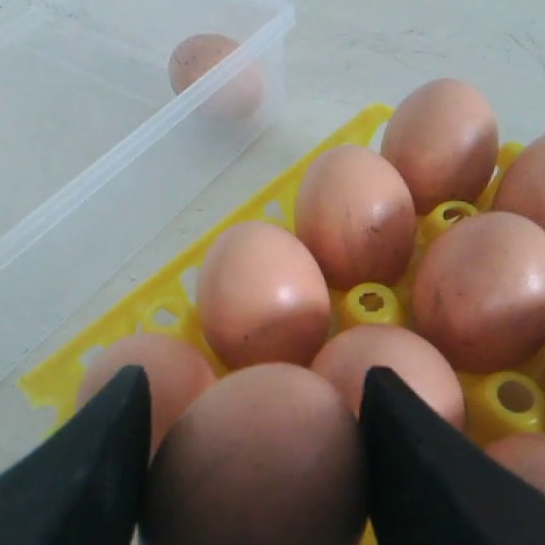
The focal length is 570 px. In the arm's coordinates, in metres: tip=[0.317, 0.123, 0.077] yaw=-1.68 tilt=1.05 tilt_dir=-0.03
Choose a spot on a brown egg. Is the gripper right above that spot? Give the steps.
Brown egg: pixel (255, 464)
Spot straight below the gripper: (257, 408)
Offset right in the image ≈ 0.002 m
Offset up in the image ≈ -0.019 m
Image right, in the arm's axes = (cos(yaw), sin(yaw)) = (cos(-1.68), sin(-1.68)) = (-0.109, -0.994)
Image up, in the arm's axes = (-sin(yaw), cos(yaw)) = (0.994, -0.109)
Move = offset right × image right + offset up × image up = 0.002 × (-0.109, -0.994) + (-0.019) × (0.994, -0.109) = (-0.019, 0.000) m
New position = tip + move = (0.317, 0.123) + (-0.019, 0.000) = (0.298, 0.123) m
Length of the move = √((-0.019)² + 0.000²) = 0.019 m
Lined up (within 0.02 m)? 0.019 < 0.02, so yes
